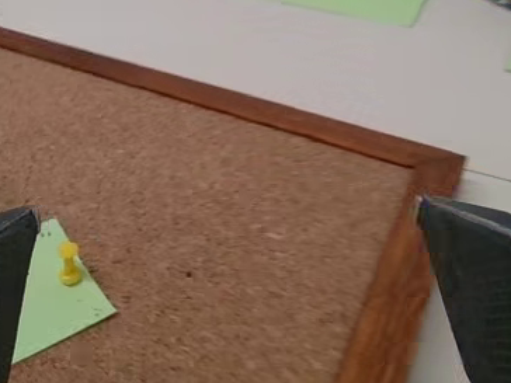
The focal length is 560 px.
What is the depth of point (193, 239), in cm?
20.1
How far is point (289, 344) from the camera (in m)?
0.166
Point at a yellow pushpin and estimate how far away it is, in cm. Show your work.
Position in the image: (72, 275)
Endpoints: (70, 242), (70, 285)
Size in pixels = 285 - 242 = 43 px
Real size ≈ 1.4 cm
Depth = focal length × real size / size in pixels = 560 × 1.4 / 43 = 18.2 cm
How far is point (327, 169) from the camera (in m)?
0.231
